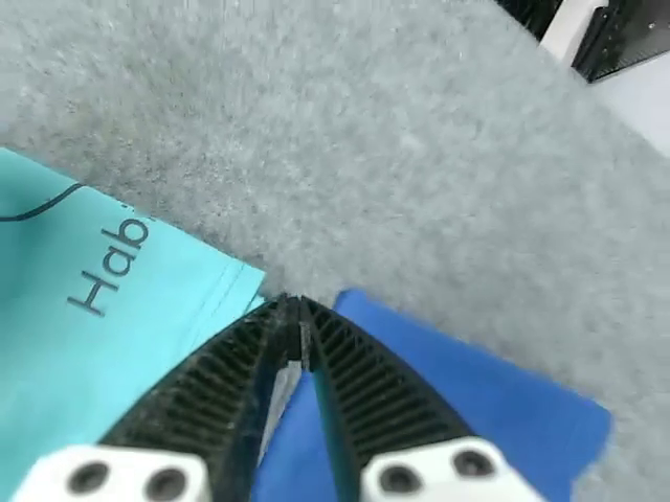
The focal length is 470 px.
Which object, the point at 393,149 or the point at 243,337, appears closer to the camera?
the point at 243,337

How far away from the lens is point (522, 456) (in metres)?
0.273

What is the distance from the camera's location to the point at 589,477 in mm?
311

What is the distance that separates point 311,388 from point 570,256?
0.617ft

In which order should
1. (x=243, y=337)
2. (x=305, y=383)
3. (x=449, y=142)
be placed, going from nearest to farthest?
(x=243, y=337) < (x=305, y=383) < (x=449, y=142)

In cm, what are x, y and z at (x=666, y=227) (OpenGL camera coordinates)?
(23.3, 1.2, -32.9)

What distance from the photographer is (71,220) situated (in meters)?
0.219

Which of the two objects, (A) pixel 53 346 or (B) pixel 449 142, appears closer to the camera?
(A) pixel 53 346

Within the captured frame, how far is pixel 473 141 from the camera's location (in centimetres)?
29.3

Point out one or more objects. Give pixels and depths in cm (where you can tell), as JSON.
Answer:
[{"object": "blue shirt", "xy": [449, 397]}, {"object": "teal shirt", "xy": [84, 344], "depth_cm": 21.9}]

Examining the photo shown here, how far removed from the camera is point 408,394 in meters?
0.096

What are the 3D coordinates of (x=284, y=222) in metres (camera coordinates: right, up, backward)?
(-0.025, 0.012, -0.263)

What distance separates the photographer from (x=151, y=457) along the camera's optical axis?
7.6cm

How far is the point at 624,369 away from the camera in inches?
12.51

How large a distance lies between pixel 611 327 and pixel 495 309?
0.088 metres

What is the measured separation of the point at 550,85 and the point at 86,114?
0.276 meters

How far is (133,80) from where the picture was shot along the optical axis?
24.6cm

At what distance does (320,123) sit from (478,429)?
195mm
